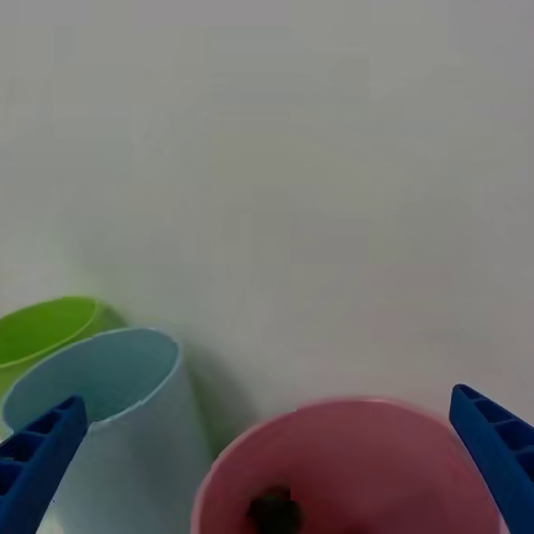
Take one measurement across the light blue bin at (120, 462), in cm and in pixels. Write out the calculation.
Actual span ≈ 14.6 cm
Edge pixels: (56, 512), (206, 431)
Span in the image = √((206 − 56)² + (512 − 431)²) = 170 px
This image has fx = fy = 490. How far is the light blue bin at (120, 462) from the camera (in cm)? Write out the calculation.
Depth = focal length × actual span ÷ span in the image = 490 × 14.6 ÷ 170 = 42.1 cm
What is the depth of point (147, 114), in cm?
40.8
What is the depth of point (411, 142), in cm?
27.2
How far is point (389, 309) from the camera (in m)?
0.326
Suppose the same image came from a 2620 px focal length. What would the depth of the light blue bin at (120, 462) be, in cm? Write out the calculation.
Depth = focal length × actual span ÷ span in the image = 2620 × 14.6 ÷ 170 = 225.0 cm
